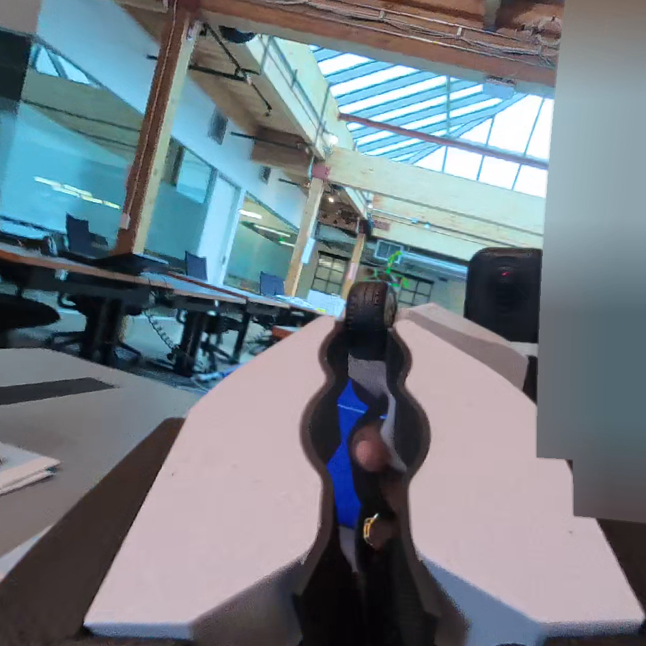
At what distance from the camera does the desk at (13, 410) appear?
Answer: Roughly 22.1 inches
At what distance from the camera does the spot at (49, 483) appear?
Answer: Roughly 16.1 inches
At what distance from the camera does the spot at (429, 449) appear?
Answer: Roughly 3.3 inches
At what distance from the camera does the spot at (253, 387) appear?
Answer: Roughly 4.0 inches
